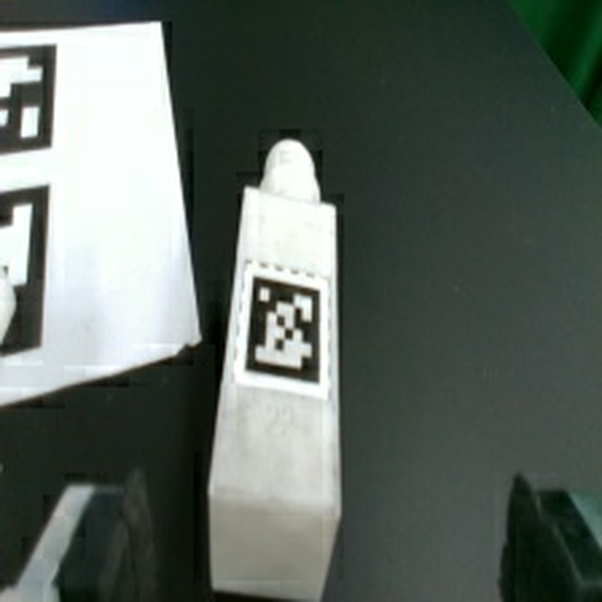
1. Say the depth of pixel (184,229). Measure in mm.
approx. 171mm
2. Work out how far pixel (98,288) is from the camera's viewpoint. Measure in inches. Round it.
approx. 6in
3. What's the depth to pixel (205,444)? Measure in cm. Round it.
approx. 13cm
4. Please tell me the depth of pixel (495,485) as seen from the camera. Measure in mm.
approx. 143mm
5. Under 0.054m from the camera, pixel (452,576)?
nope
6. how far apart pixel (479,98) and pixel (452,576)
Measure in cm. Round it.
approx. 17cm
